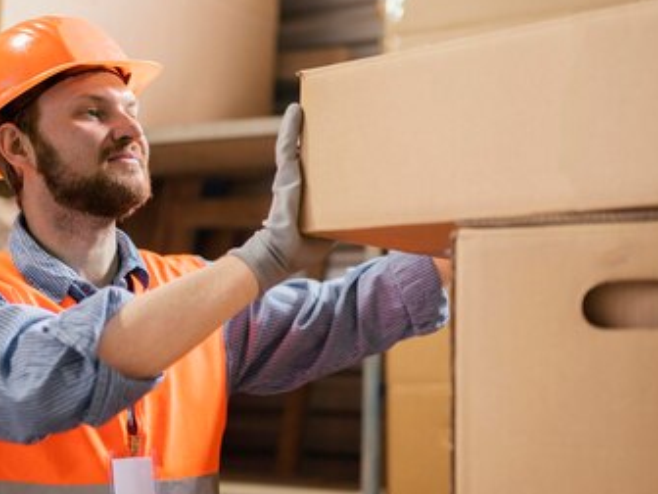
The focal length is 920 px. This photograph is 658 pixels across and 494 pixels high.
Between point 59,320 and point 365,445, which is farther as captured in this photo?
point 365,445

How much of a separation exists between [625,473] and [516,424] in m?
0.10

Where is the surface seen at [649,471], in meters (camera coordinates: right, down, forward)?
(0.27, 0.19, 0.79)

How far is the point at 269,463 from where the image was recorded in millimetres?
2808

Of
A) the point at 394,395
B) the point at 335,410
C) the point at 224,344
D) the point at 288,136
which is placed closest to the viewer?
the point at 288,136

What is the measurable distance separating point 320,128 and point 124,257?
2.51ft

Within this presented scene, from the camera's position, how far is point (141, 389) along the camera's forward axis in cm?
111

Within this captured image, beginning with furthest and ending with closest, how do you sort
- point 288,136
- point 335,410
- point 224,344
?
point 335,410 → point 224,344 → point 288,136

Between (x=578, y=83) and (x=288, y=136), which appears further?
(x=288, y=136)

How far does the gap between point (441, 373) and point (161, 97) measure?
3.29 feet

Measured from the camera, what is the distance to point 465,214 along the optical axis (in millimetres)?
897

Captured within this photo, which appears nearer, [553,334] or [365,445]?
[553,334]

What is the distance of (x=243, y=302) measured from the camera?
1127 millimetres

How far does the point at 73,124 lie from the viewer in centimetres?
164

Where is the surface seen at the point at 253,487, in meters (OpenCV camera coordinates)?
(-0.19, 0.59, 2.24)

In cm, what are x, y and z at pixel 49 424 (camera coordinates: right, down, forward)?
(-34, 22, 110)

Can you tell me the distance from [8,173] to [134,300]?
2.51 ft

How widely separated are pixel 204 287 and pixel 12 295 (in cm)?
44

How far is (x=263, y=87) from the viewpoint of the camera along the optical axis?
2.70 m

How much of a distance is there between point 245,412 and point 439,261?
5.52 feet

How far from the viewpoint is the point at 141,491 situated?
134 cm

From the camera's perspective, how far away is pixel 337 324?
151cm

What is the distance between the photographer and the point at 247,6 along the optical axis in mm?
2660
